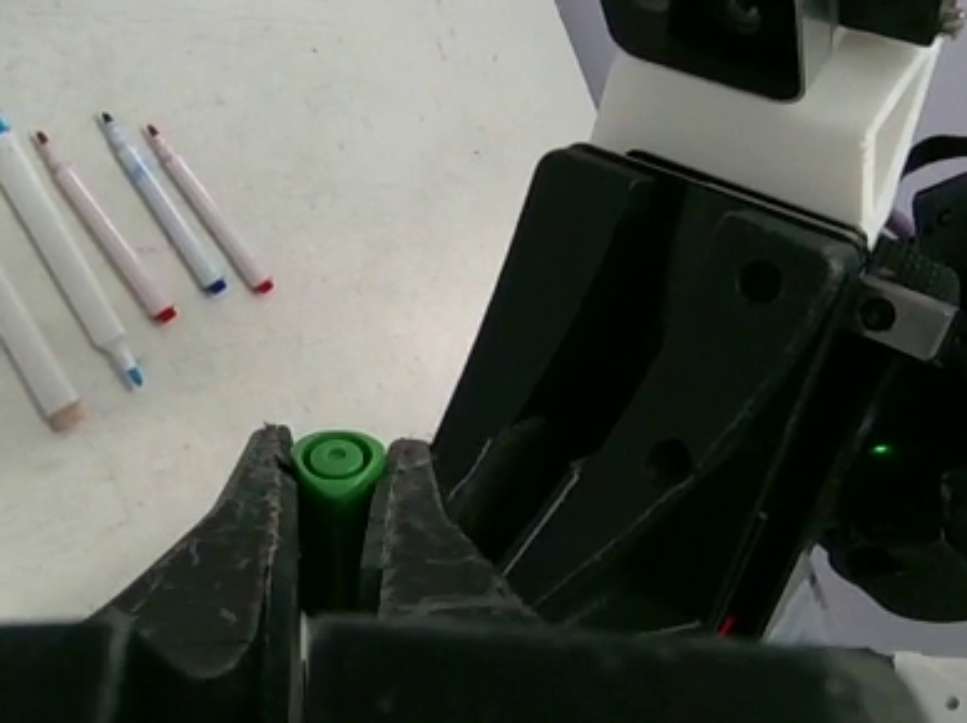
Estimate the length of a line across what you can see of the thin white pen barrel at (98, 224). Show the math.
Real size ≈ 6.8 cm
Edges: (58, 170), (164, 312)
Apparent size = √((164 - 58)² + (312 - 170)²) = 177 px
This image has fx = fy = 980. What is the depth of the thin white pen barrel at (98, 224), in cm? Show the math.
Depth = focal length × real size / apparent size = 980 × 6.8 / 177 = 37.6 cm
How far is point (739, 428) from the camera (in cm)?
15.6
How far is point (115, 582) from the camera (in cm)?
35.5
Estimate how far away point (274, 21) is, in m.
0.504
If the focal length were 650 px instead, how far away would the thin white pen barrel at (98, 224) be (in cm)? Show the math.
Depth = focal length × real size / apparent size = 650 × 6.8 / 177 = 25.0 cm
